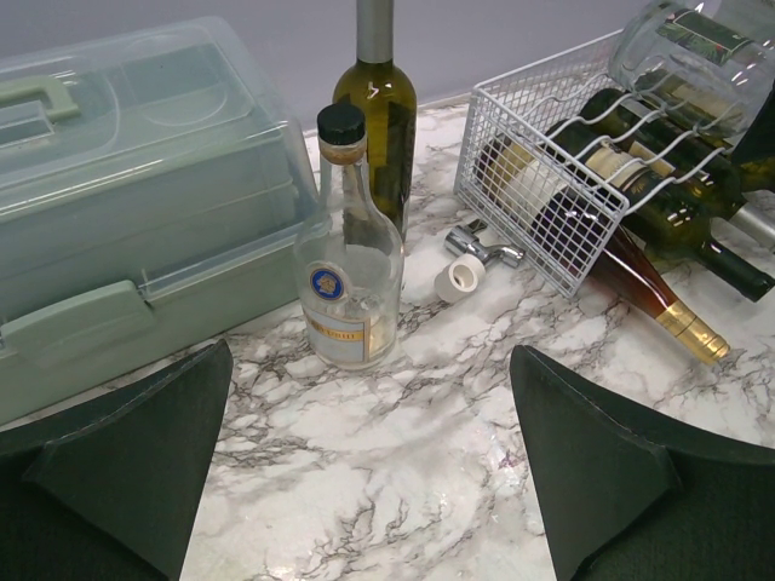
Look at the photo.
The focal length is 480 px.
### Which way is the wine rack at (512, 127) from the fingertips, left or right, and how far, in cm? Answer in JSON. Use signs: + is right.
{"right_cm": 13.0}

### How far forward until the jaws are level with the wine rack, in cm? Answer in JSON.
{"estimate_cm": 35.7}

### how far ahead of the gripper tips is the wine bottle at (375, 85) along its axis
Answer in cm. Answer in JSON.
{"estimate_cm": 29.0}

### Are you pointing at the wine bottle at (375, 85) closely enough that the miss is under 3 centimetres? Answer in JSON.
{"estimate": false}

